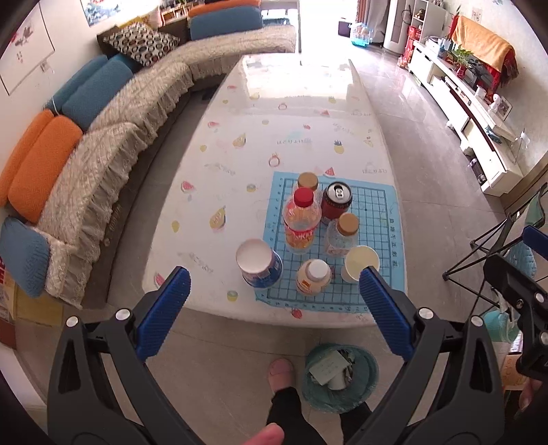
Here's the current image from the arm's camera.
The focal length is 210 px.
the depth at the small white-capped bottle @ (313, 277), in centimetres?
32.0cm, roughly.
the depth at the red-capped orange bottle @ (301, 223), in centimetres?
34.2cm, roughly.
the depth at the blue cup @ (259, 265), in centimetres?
36.8cm, roughly.
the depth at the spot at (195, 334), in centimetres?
79.5cm, roughly.
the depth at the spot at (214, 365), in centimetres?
72.7cm, roughly.
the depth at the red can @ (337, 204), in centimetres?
41.3cm, roughly.
